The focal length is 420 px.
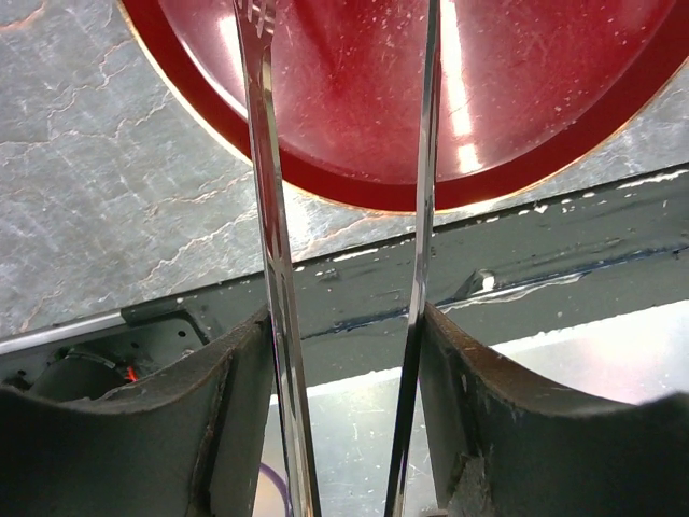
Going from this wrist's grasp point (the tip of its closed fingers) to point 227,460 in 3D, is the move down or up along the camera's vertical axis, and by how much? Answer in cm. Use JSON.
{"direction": "down", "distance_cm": 2.2}

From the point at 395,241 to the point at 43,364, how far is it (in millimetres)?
286

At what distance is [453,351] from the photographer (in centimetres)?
10.0

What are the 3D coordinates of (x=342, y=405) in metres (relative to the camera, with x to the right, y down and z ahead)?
(-0.007, 0.130, 0.375)

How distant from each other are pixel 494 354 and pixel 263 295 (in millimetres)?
235

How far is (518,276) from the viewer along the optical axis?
0.31 metres

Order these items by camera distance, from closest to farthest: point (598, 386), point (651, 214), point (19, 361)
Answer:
point (651, 214)
point (19, 361)
point (598, 386)

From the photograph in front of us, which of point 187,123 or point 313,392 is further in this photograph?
point 313,392

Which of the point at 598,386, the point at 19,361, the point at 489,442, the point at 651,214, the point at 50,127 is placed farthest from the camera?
the point at 598,386

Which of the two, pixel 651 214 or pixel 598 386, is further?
pixel 598 386

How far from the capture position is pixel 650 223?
0.29 meters

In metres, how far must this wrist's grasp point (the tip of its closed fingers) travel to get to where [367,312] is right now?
0.18

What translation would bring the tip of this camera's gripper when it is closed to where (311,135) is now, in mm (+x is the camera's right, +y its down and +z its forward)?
(-21, -93, 100)

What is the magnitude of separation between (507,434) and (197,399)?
0.05 m

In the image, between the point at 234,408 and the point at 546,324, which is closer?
the point at 234,408

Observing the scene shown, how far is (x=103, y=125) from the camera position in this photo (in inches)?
9.72

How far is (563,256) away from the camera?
0.30 metres

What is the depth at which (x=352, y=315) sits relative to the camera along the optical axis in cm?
32.4

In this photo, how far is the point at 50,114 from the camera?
243 mm

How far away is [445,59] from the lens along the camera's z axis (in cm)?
23.1

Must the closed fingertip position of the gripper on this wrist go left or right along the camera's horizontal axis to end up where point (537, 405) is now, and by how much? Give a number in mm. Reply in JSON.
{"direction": "right", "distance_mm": 30}

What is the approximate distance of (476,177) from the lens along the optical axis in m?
0.26

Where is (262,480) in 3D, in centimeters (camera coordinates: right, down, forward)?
(-8.8, 21.9, 41.6)

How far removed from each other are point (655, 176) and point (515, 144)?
102mm

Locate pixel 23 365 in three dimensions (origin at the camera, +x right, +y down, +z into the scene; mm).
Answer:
(-259, 84, 329)

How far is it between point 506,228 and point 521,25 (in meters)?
0.12

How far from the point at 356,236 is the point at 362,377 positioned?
5.24 inches
